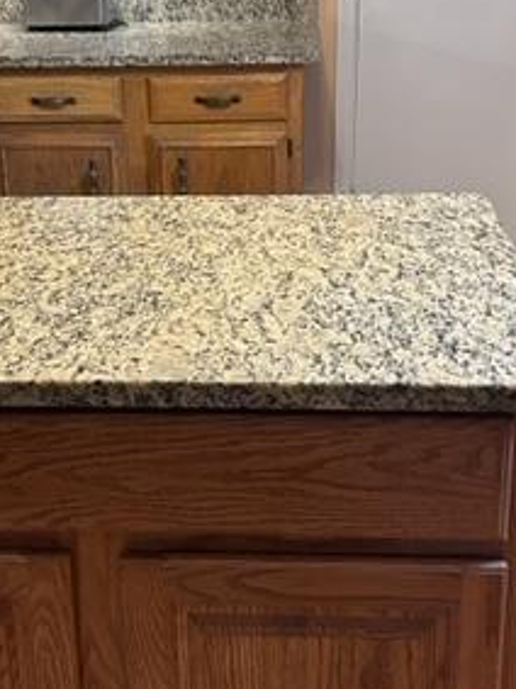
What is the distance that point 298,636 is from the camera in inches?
48.8

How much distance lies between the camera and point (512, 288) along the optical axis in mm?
1339

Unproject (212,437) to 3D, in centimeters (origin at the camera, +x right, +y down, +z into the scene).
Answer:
(-5, 9, 115)

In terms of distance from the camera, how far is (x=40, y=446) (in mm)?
1166

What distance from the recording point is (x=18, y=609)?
4.09 ft

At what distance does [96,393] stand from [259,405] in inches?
6.2

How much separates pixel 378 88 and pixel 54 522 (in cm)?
273

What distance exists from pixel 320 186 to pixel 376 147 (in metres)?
0.22

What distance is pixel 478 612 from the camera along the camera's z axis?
122cm

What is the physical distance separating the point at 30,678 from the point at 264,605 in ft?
0.93

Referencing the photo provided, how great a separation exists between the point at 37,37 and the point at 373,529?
2622mm

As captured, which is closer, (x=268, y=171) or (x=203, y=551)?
(x=203, y=551)

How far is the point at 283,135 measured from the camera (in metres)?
3.20

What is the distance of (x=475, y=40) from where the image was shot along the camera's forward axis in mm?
3603

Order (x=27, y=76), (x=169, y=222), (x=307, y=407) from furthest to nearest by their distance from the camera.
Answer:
(x=27, y=76) > (x=169, y=222) > (x=307, y=407)

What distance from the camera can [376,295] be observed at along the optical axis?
51.9 inches

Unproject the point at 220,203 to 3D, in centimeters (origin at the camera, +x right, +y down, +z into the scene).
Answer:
(-6, -21, 171)

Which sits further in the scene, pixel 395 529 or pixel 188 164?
pixel 188 164

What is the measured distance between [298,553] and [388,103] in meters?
2.70

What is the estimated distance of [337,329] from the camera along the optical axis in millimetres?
1218

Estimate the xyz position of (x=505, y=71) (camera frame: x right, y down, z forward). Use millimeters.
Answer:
(777, -862, 3638)

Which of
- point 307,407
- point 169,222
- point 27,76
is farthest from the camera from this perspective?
point 27,76

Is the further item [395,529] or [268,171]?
[268,171]
